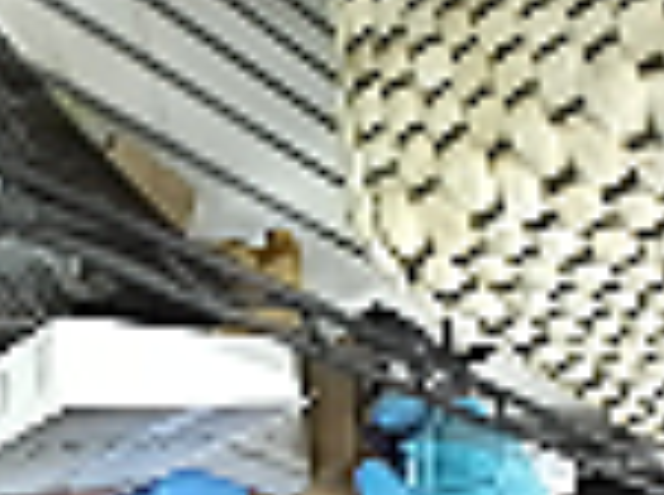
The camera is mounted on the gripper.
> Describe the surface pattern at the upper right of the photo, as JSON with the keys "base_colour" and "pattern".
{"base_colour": "cream", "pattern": "woven-looking texture with many short dark marks"}
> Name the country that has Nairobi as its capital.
Nairobi is the capital of Kenya.
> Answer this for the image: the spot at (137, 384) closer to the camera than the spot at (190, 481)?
Yes
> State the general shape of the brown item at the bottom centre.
A narrow upright strip
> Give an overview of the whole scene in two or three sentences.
The photo is a blurry, low-resolution close-up of a cluttered area, with a pale striped surface and a cream textured one at the top. Dark, cable-like strands run diagonally across the middle. Below them are a bright white item, a brown upright piece and some blue and turquoise things.
